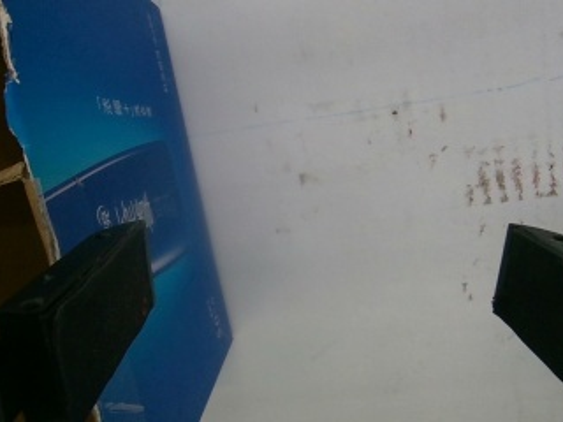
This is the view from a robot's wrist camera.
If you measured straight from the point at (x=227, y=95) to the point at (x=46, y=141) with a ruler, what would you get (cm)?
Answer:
The distance is about 15.6 centimetres.
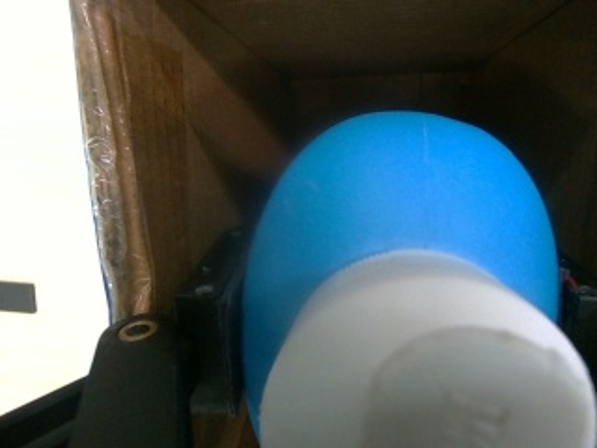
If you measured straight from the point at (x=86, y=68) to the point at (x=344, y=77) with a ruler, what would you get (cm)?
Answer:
The distance is about 17.1 centimetres.
